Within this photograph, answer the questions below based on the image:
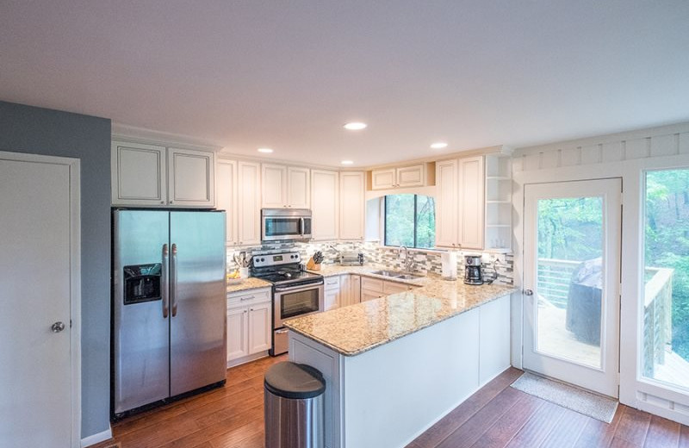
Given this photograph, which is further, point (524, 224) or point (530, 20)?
point (524, 224)

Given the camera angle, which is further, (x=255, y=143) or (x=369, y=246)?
(x=369, y=246)

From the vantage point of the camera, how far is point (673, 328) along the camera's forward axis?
9.10 feet

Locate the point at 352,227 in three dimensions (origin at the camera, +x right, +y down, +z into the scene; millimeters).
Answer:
(122, 58, 4918)

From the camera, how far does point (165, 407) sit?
2.94 metres

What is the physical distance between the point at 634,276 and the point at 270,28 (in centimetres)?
346

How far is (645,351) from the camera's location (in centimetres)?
289

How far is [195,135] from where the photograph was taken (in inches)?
117

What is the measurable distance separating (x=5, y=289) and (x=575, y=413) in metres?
4.38

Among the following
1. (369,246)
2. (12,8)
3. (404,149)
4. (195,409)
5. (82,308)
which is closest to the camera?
(12,8)

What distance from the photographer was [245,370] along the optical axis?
362cm

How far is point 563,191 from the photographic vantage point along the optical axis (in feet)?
10.7

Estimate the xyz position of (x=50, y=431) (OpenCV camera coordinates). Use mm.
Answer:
(-2039, 1436, 2279)

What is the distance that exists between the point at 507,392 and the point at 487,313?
747 mm

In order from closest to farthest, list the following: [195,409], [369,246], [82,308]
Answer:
1. [82,308]
2. [195,409]
3. [369,246]

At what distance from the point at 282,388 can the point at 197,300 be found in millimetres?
1492

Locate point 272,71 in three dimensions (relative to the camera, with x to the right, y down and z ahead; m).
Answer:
(-0.36, -0.75, 1.62)

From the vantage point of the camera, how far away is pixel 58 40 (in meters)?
1.35

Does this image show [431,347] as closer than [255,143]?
Yes

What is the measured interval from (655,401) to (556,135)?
7.94 feet

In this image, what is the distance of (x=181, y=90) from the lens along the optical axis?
1.87 m

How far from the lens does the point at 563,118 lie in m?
2.46

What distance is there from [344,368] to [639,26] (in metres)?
2.13
